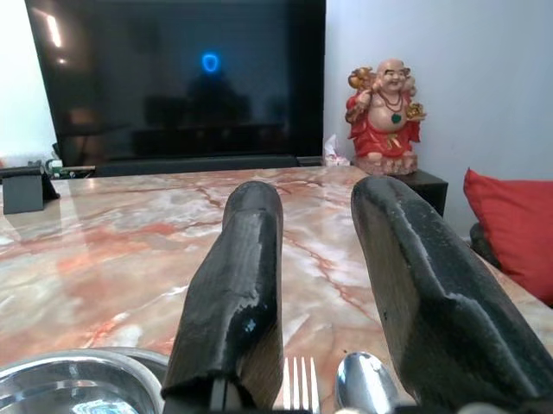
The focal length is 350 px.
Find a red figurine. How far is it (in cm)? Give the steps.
Position in the image: (383, 119)
Endpoints: (350, 125), (422, 112)
Size in the image = √((422 − 350)² + (125 − 112)²) = 73 px
Physical size ≈ 29.3 cm
Depth = focal length × physical size ÷ size in the image = 350 × 29.3 ÷ 73 = 140.5 cm
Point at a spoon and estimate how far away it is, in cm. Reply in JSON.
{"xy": [363, 382], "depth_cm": 22.5}
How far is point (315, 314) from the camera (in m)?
0.324
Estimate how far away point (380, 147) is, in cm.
144.3
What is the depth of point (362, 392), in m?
0.221
